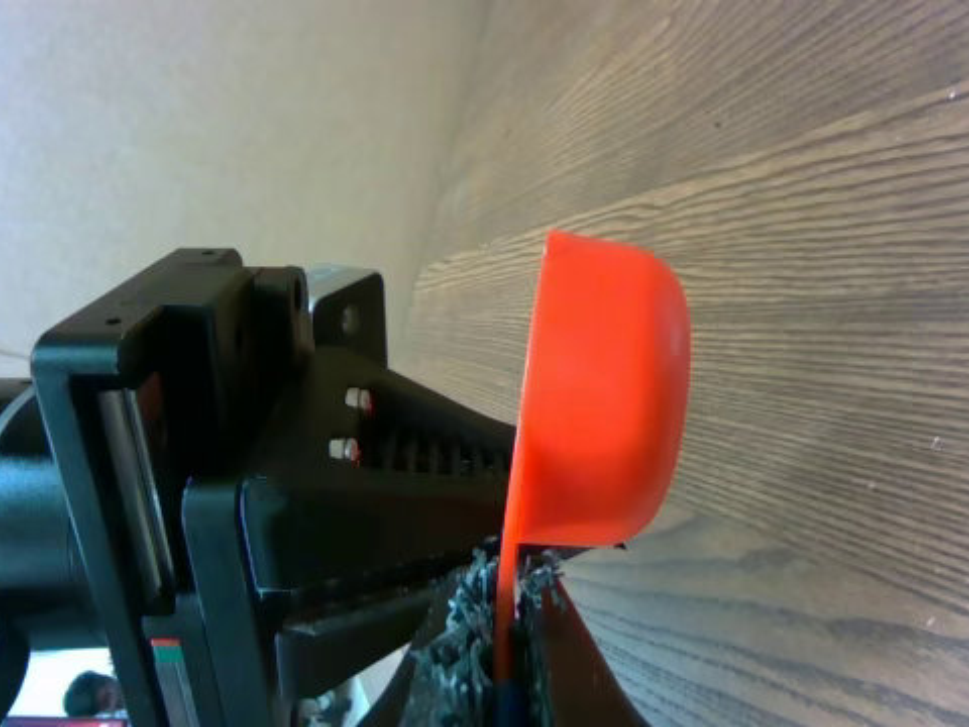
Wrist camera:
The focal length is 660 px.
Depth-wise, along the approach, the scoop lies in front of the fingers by 1.0 centimetres.
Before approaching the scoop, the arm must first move 0.7 centimetres right and 1.1 centimetres up.
